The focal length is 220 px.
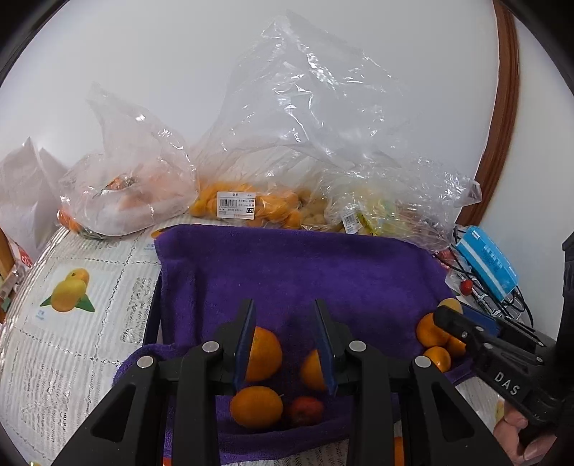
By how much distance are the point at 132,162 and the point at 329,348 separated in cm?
22.6

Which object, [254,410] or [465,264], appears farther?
[465,264]

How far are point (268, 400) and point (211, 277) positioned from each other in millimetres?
138

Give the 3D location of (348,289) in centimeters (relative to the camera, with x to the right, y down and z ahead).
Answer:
(7.4, 4.7, 24.1)

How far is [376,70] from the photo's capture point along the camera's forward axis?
0.203 meters

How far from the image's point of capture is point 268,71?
13.8 cm

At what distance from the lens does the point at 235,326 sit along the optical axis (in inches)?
3.63

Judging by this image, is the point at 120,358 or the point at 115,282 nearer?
the point at 120,358

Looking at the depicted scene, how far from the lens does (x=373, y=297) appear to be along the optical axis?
23.7 centimetres

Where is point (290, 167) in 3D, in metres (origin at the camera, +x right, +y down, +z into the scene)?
(0.010, -0.100, 0.261)

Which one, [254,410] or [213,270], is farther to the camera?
[213,270]

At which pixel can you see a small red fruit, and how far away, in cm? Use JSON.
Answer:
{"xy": [305, 410], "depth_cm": 11.7}

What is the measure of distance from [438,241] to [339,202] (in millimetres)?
163

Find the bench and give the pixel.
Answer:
(71, 341)

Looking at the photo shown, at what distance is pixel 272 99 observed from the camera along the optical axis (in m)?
0.133

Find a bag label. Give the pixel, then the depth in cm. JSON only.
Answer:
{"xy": [236, 208], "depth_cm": 29.4}

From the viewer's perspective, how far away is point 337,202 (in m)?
0.285

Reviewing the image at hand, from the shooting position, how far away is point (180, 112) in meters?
0.291

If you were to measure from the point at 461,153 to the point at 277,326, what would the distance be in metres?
0.584

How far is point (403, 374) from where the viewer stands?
64mm
